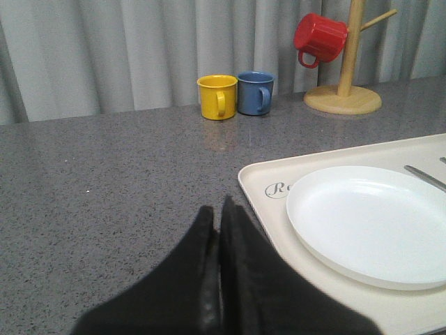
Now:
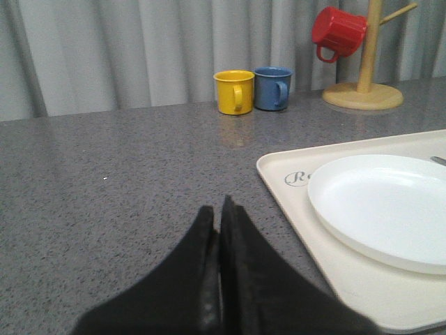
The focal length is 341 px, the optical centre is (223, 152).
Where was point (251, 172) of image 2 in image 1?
[232, 183]
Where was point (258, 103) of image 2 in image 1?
[241, 108]
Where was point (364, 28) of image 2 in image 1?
[345, 35]
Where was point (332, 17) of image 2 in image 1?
[313, 24]
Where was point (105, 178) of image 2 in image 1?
[88, 191]
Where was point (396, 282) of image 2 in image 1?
[367, 300]
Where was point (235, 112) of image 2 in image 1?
[218, 117]
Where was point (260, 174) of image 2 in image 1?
[241, 186]
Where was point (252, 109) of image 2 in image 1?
[235, 114]
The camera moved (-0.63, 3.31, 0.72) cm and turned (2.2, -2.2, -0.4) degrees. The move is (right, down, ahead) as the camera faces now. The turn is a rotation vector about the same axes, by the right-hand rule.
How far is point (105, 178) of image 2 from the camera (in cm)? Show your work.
In image 1: (88, 191)
Lens distortion: small
Without the rotation = (88, 191) rotated by (-2.2, 2.2, 0.4) degrees = (102, 203)
Disparity in y = 203 - 178 = 25 px
Pixels from centre = 203 - 152 = 51 px
Depth = (focal length × move down - pixels from centre × move ahead) / disparity = (341 × 3.31 - 51 × 0.72) / 25 = (1128.71 - 36.72) / 25 = 1091.99 / 25 = 43.7 cm
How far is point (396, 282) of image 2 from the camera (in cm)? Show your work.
In image 1: (367, 300)
Lens distortion: small
Without the rotation = (367, 300) rotated by (-2.2, 2.2, 0.4) degrees = (384, 320)
Disparity in y = 320 - 282 = 38 px
Pixels from centre = 320 - 152 = 168 px
Depth = (focal length × move down - pixels from centre × move ahead) / disparity = (341 × 3.31 - 168 × 0.72) / 38 = (1128.71 - 120.96) / 38 = 1007.75 / 38 = 26.5 cm
